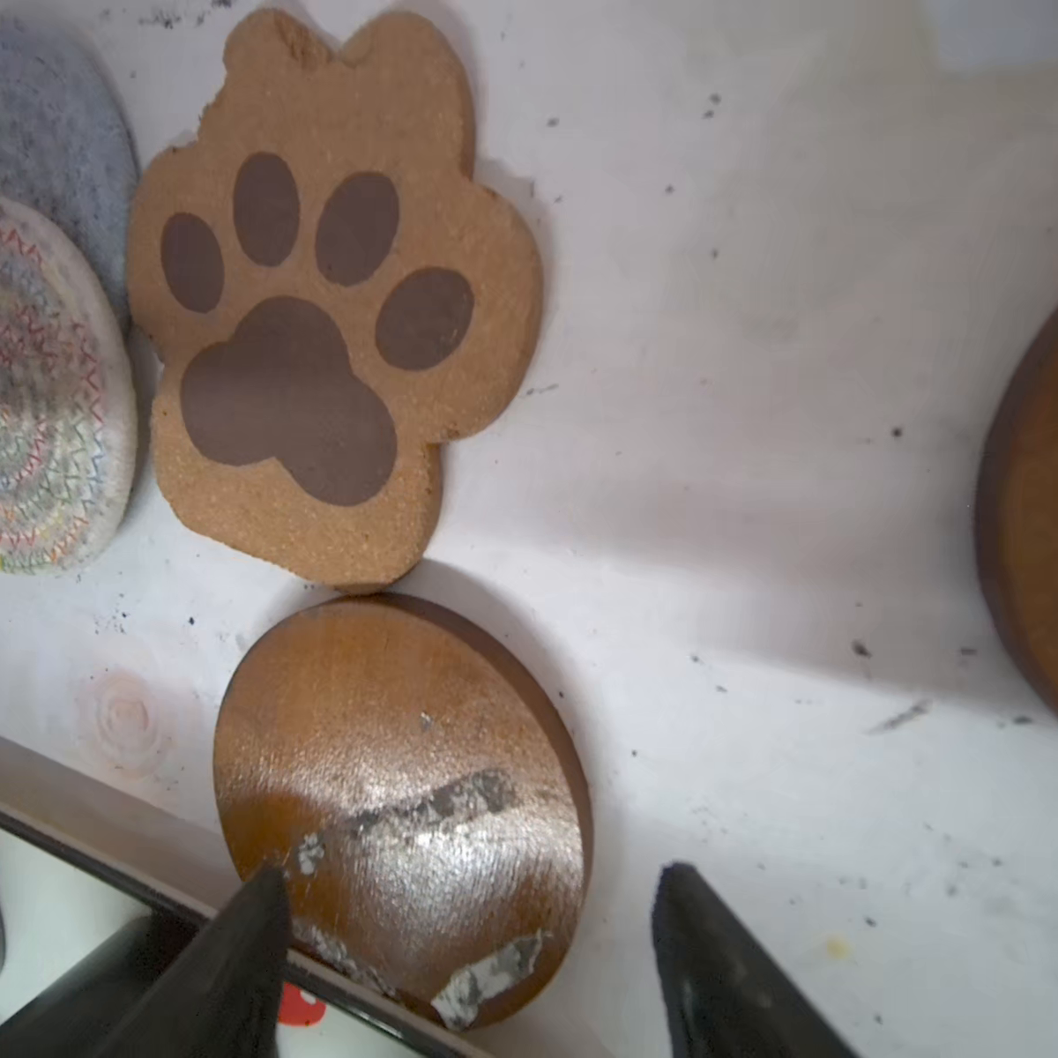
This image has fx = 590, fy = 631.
Width-wise, the scratched brown disc coaster located at (397,773) comes in at 4.2 in.
The actual distance between the paw-shaped coaster located at (339,277) and the scratched brown disc coaster located at (397,773) is close to 4.5 in.
The scratched brown disc coaster located at (397,773) lies at roughly 5.9 in from the camera.
